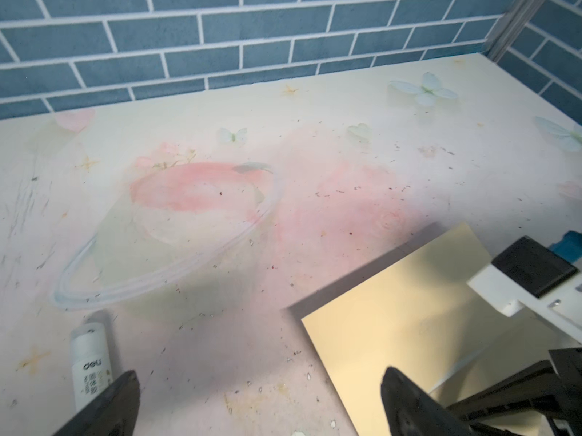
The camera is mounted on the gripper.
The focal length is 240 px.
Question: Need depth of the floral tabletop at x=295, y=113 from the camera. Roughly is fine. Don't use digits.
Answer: Four hundred eleven millimetres

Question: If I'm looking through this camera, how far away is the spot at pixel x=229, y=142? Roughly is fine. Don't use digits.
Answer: Three hundred fifty-three millimetres

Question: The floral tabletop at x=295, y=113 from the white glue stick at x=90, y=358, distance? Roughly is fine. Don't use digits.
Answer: Three hundred ninety-one millimetres

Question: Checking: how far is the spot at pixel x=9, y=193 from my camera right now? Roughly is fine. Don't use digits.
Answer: Two hundred fifty-one millimetres

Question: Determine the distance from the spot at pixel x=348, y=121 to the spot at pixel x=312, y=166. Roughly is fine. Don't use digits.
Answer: One hundred twenty millimetres

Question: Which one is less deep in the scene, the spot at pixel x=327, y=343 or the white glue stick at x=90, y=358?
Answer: The white glue stick at x=90, y=358

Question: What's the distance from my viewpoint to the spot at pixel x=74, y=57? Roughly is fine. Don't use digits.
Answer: Three hundred twenty-five millimetres

